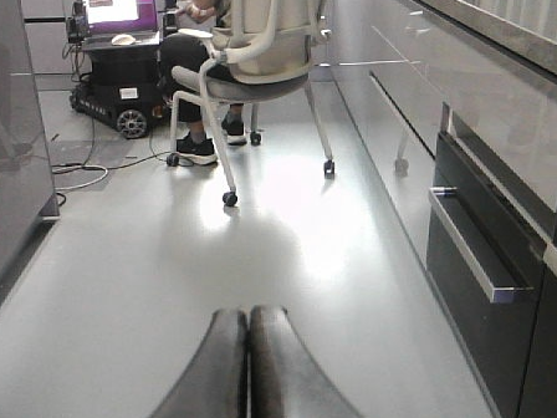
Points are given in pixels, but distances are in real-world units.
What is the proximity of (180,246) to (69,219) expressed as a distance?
505 millimetres

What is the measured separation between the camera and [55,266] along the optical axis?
1.96 metres

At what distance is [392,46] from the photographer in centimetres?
197.1

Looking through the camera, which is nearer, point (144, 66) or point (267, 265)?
point (267, 265)

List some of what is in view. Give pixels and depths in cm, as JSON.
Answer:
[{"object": "wheeled chair", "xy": [267, 29], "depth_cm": 213.8}, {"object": "laptop", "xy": [116, 8], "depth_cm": 300.0}, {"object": "bar handle", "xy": [473, 255], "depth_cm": 119.4}, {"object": "floor", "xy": [286, 253], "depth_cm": 200.3}]

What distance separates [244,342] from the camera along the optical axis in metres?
0.10

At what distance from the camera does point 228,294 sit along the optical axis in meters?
1.80

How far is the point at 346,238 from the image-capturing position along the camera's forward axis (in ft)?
6.83

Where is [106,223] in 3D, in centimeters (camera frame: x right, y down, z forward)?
(-63.2, 5.3, 223.0)

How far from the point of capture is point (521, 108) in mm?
1028

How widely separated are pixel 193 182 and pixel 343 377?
128.9 centimetres

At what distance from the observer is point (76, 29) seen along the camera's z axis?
3.12 m

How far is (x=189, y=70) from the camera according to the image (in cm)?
246.7

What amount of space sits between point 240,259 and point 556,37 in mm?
1271

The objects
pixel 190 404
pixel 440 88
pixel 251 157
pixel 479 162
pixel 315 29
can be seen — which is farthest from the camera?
pixel 251 157

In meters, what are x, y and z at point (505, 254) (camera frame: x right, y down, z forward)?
(0.408, 0.081, 1.140)

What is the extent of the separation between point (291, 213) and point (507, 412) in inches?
46.33

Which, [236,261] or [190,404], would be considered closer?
[190,404]
